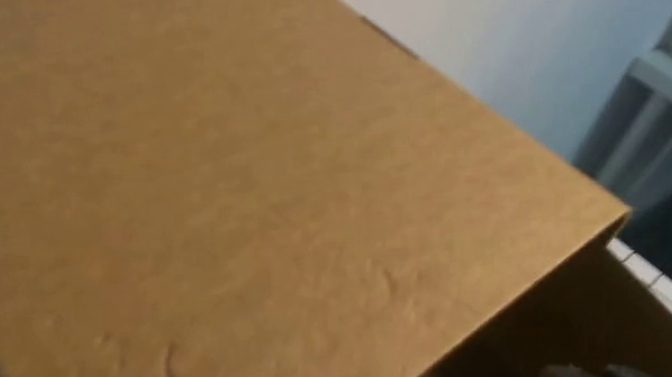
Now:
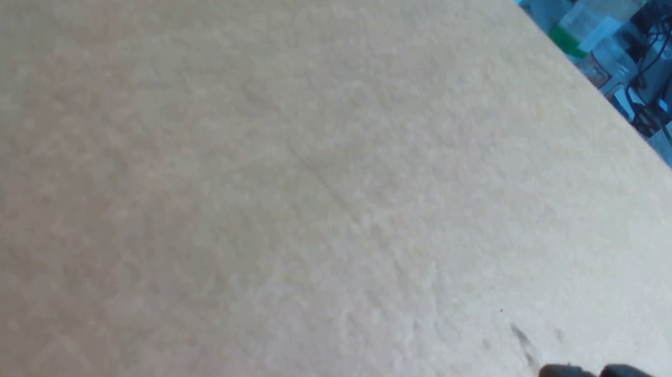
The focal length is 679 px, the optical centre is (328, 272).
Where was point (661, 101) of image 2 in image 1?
out of view
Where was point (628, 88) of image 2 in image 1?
out of view
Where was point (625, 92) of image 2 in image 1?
out of view
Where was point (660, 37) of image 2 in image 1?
out of view
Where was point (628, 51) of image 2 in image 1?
out of view
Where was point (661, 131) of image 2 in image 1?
out of view
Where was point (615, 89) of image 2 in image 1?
out of view
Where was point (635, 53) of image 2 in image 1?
out of view
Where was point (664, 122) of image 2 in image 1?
out of view
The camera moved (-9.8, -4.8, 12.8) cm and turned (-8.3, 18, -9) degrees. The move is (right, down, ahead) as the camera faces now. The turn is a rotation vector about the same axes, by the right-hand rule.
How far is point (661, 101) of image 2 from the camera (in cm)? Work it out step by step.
Same point in image 1: out of view, so can't triangulate
Estimated depth ≈ 114.2 cm
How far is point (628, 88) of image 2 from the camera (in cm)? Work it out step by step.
Same point in image 1: out of view, so can't triangulate
Estimated depth ≈ 113.7 cm
